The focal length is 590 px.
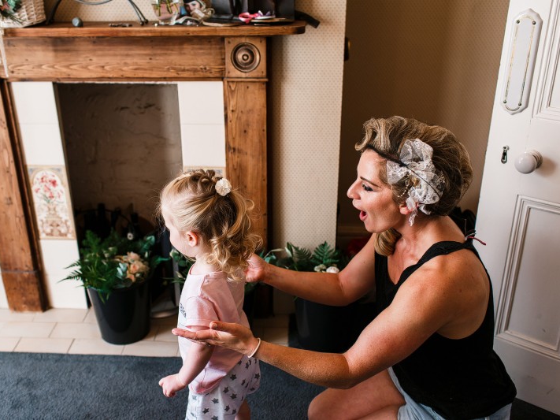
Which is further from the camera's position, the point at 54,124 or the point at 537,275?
the point at 54,124

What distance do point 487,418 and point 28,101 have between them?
206 cm

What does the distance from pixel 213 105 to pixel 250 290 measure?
0.77 m

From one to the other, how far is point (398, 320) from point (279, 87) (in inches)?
48.8

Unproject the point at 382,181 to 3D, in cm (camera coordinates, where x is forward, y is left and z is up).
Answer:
(152, -26, 7)

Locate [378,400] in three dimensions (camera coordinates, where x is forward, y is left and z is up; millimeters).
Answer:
(1809, -299, -580)

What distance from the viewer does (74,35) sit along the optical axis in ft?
7.14

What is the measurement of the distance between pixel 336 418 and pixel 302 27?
4.42ft

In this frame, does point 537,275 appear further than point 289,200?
No

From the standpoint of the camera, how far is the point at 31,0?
7.15ft

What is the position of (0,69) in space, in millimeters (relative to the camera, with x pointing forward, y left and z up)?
(2359, 1119, 561)

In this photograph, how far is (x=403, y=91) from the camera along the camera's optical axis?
280 cm

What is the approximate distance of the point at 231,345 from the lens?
1.42 metres

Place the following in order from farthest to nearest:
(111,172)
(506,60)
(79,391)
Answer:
(111,172), (79,391), (506,60)

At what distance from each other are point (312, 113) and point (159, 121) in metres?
0.85

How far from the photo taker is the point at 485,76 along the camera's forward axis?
271cm

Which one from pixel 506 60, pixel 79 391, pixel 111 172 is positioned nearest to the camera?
pixel 506 60

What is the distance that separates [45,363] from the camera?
8.05 ft

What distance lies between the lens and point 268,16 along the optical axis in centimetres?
216

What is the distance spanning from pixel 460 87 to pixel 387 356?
171 cm

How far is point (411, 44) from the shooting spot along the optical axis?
2.71 metres

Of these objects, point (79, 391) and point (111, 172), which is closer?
point (79, 391)

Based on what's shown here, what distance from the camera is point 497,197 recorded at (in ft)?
6.75
